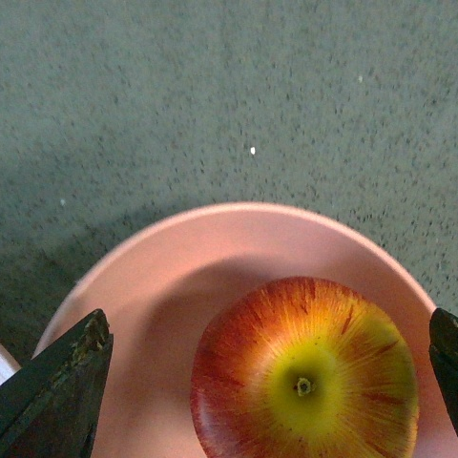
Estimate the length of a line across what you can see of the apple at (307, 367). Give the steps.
Physical size: about 6.1 cm
Endpoints: (193, 367), (413, 367)
Apparent size = 413 - 193 = 220 px
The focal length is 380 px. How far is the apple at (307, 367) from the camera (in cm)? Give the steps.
Distance from the camera = focal length * physical size / apparent size = 380 * 6.1 / 220 = 10.5 cm
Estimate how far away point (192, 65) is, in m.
0.235
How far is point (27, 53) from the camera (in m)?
0.233
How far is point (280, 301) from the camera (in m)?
0.107
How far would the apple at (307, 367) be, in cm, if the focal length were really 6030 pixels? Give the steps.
Distance from the camera = focal length * physical size / apparent size = 6030 * 6.1 / 220 = 167.2 cm
